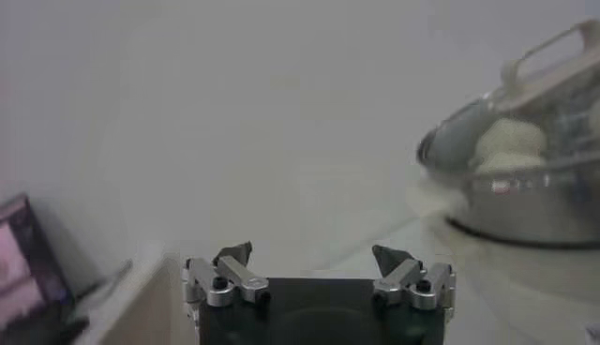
> What is the distance between the camera and point (265, 236)? Reply in plain English.
The distance from the camera to point (265, 236) comes out to 66.3cm.
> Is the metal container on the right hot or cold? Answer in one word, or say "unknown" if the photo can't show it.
Unknown
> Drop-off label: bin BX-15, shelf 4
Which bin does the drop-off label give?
The label gives bin BX-15.
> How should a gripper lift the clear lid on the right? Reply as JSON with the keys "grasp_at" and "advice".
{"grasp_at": "the pale handle on top", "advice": "grip firmly and lift slowly, keeping the lid from knocking the rim"}
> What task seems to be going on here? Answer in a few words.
Possibly handling food in a steamer
> Could you estimate how much farther point (80, 189) is from the camera than the steamer at (525, 202)? Reply in plain English.
The distance from the camera to point (80, 189) exceeds that to the steamer at (525, 202) by 40.1cm.
